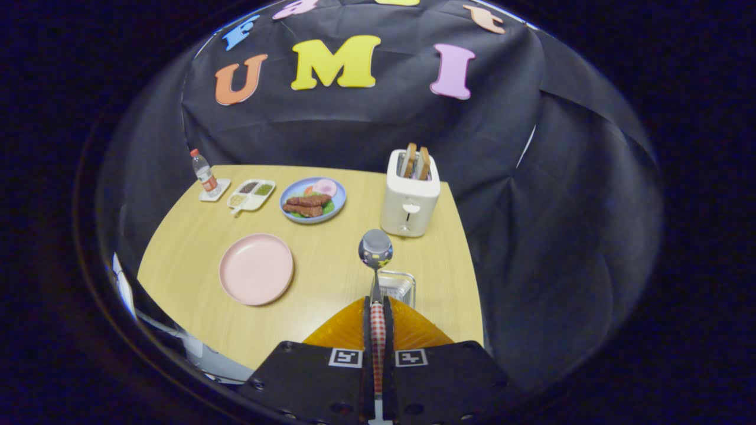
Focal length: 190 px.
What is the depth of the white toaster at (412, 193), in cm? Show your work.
Real span ~ 11.3 cm
Opposite edges: (386, 190), (437, 197)
Span in the image = sqrt((437 - 386)**2 + (197 - 190)**2) = 51 px
Depth = focal length * real span / span in the image = 190 * 11.3 / 51 = 42.1 cm
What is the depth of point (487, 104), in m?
0.554
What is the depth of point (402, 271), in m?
0.418
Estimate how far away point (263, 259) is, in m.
0.392
